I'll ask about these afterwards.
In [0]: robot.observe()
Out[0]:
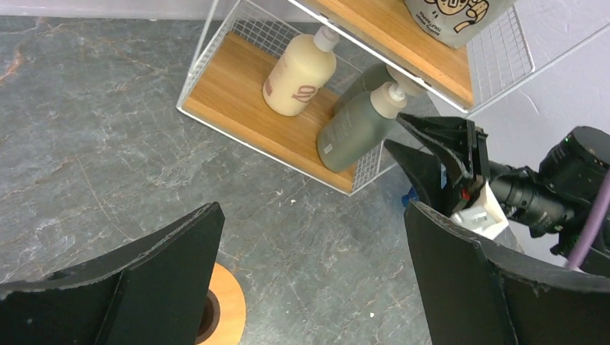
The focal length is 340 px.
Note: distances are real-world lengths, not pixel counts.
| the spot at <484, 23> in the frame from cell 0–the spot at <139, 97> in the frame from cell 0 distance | 45 centimeters |
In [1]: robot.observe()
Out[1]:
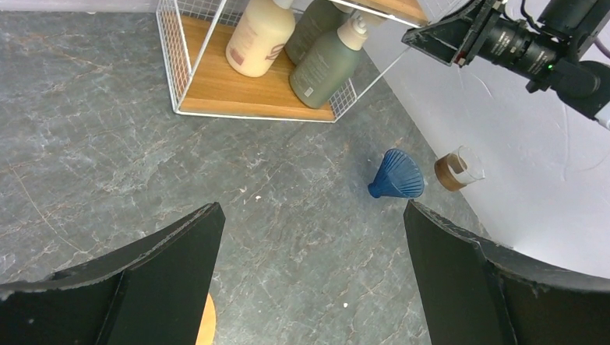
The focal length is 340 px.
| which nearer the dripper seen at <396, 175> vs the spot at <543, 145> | the dripper seen at <396, 175> |
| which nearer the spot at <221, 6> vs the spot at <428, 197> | the spot at <221, 6> |
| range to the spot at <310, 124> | 63 centimeters |
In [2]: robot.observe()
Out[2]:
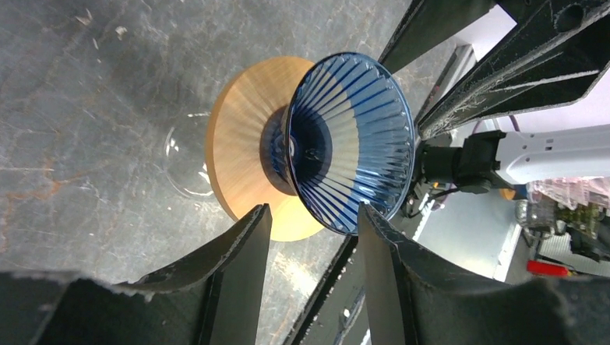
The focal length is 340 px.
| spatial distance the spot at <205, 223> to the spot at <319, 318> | 21 centimeters |
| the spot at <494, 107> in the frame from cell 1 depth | 73 centimeters |
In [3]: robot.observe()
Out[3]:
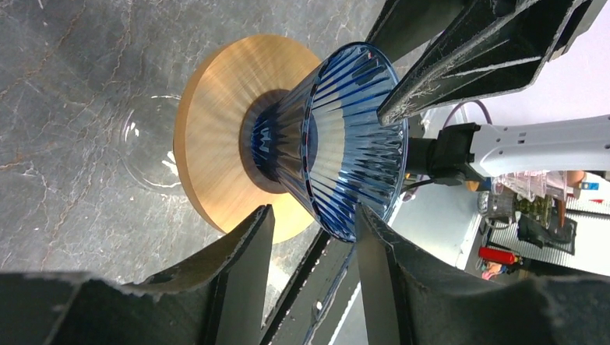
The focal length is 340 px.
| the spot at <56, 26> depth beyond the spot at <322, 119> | 4 centimeters |
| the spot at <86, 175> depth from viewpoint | 25 centimeters |
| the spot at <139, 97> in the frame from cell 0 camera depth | 46 centimeters |
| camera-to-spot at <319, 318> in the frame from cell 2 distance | 45 centimeters |
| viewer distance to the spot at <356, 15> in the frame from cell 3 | 47 centimeters |
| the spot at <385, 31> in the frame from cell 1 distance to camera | 85 centimeters |
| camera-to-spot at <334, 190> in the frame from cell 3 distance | 20 centimeters |
